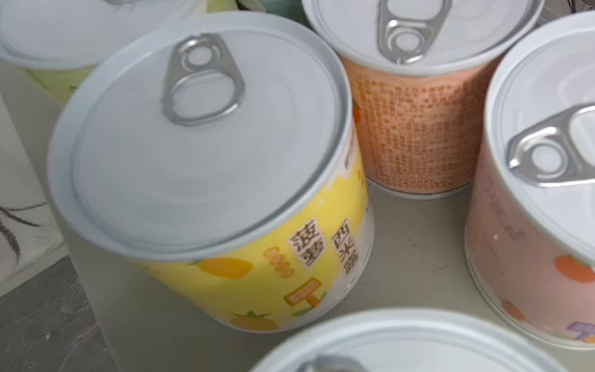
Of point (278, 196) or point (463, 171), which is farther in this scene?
point (463, 171)

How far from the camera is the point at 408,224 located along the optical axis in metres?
0.15

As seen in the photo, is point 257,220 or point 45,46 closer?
point 257,220

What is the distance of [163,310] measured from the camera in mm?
159

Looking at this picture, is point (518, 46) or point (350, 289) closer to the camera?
point (518, 46)

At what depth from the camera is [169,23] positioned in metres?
0.14

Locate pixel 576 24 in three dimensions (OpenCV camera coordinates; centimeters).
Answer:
(7.5, -4.2, 9.5)

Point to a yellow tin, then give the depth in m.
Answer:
(260, 251), 0.097 m

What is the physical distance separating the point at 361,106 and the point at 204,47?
0.156 feet

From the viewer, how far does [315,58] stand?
117 millimetres

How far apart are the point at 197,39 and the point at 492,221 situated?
0.10m

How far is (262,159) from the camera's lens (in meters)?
0.10

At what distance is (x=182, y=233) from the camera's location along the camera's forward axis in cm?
9.7

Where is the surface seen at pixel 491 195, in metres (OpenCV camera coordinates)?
(0.048, 0.002, 0.089)

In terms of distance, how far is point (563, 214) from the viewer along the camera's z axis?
7.3cm

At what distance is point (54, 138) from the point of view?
0.12 metres

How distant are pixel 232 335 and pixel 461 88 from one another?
110 millimetres

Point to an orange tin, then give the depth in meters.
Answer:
(416,131), 0.120 meters

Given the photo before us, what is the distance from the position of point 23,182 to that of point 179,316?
0.55m
